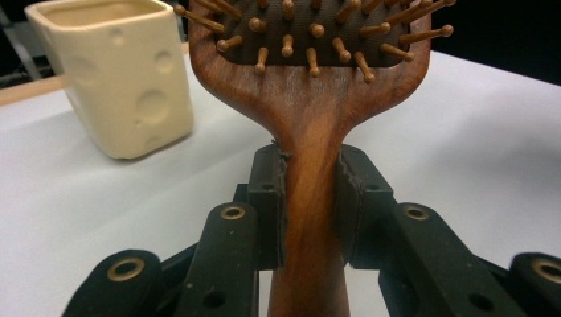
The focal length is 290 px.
camera depth of the handle at x=311, y=218	0.09 m.
distance from camera to the spot at x=430, y=93	0.35 m.
depth at the cup at x=121, y=73	0.20 m.
the spot at x=151, y=140 depth value	0.24 m.
the spot at x=271, y=106 distance from lens	0.09 m.
the spot at x=87, y=268 distance to camera	0.17 m.
